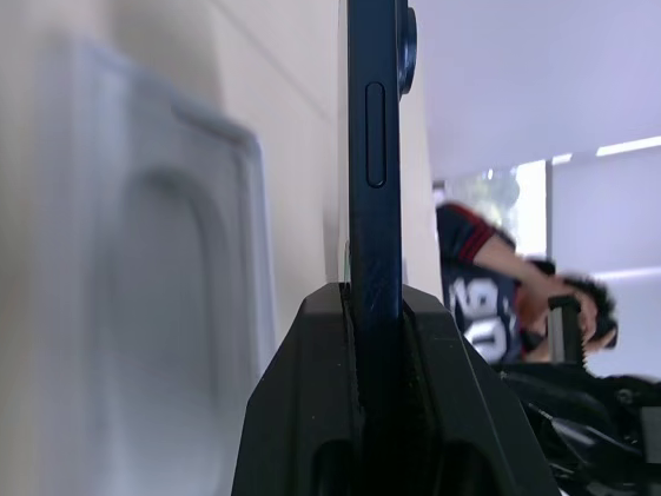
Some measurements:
* **depth at the spot at [123, 110]:** 16.4 cm
* **depth at the spot at [71, 249]:** 13.5 cm
* **depth at the spot at [368, 0]:** 8.0 cm
